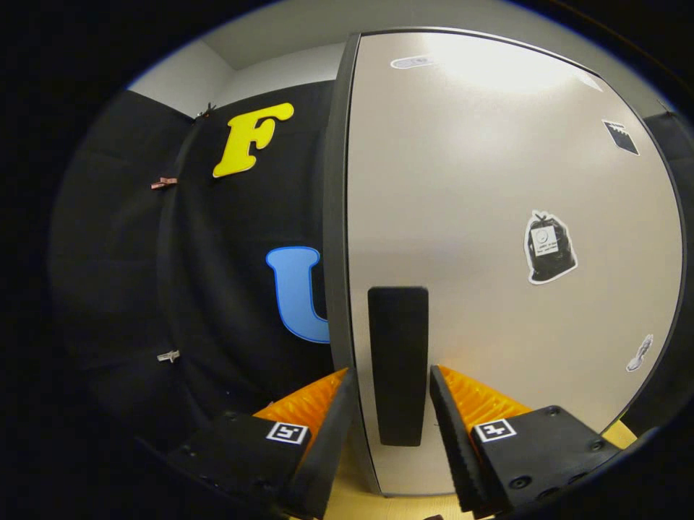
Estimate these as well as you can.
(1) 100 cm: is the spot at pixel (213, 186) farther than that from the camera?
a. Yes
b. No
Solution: b
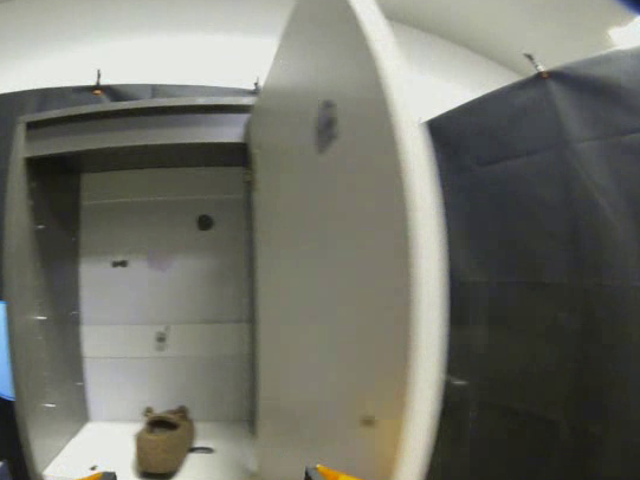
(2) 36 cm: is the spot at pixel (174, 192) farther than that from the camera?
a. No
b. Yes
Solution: b
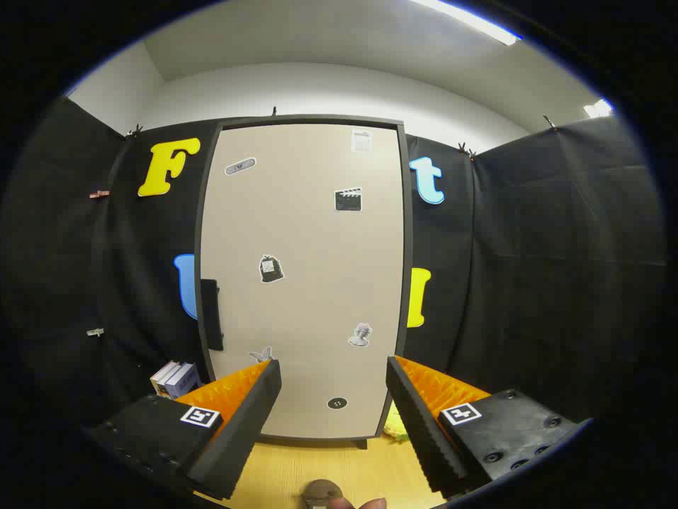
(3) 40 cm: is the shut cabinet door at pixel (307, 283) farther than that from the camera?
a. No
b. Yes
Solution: a
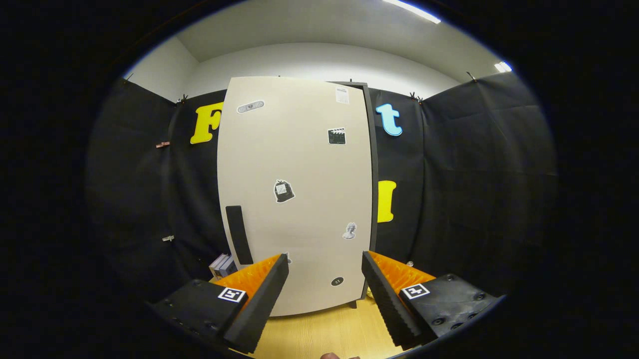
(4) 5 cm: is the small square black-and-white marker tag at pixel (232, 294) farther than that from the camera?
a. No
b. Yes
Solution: b
